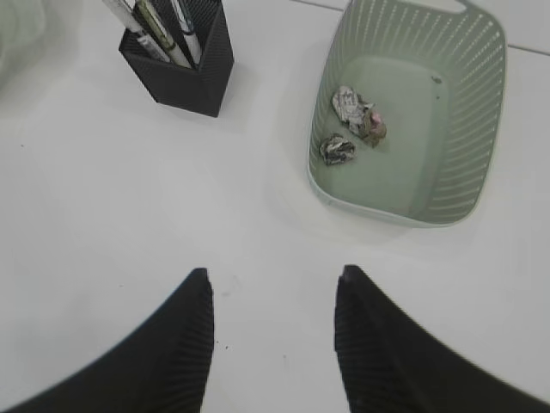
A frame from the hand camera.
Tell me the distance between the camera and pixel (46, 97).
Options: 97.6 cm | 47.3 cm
47.3 cm
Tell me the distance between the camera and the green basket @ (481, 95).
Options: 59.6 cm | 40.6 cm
40.6 cm
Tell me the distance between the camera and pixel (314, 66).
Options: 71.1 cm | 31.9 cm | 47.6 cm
47.6 cm
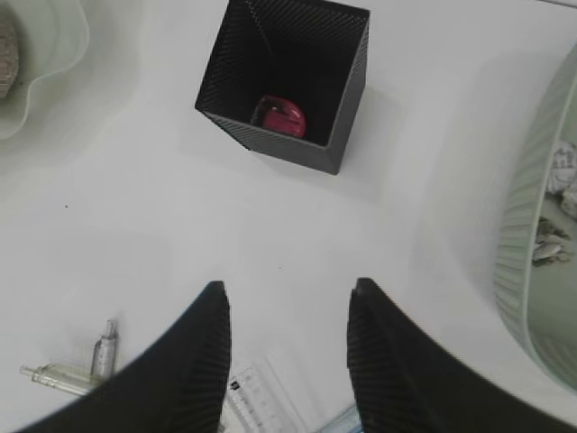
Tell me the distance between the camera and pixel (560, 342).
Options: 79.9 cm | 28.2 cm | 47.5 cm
28.2 cm
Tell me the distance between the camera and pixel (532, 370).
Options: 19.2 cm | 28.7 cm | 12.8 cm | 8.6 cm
28.7 cm
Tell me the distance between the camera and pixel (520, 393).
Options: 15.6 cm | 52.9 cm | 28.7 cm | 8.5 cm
28.7 cm
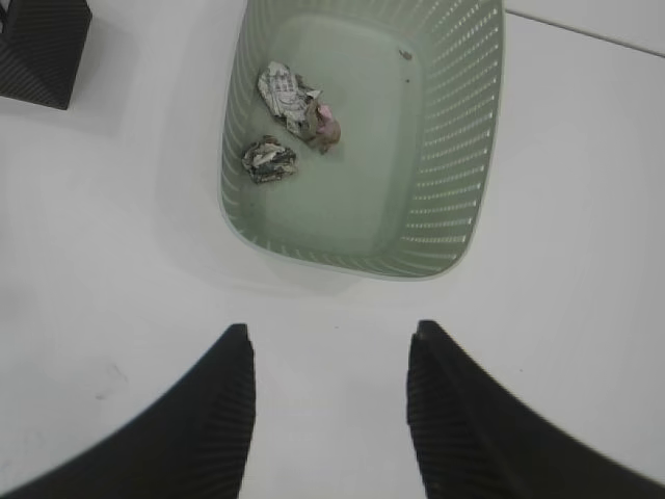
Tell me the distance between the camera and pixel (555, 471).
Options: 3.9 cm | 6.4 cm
6.4 cm
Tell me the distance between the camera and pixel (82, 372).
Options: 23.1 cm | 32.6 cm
32.6 cm
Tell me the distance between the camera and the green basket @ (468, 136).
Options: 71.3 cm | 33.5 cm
33.5 cm
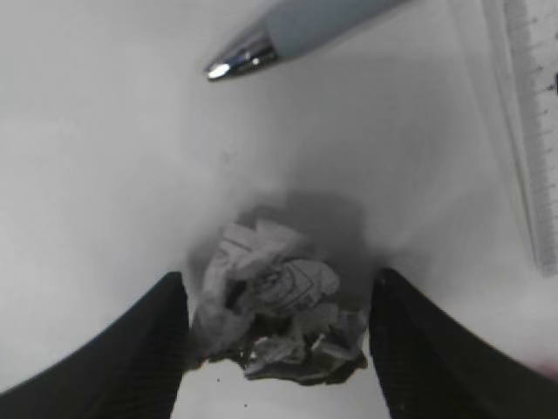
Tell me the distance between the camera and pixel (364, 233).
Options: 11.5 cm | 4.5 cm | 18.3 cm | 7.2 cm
11.5 cm
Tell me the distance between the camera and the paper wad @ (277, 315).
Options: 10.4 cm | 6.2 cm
10.4 cm
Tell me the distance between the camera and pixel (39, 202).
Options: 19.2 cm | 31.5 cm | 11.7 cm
11.7 cm
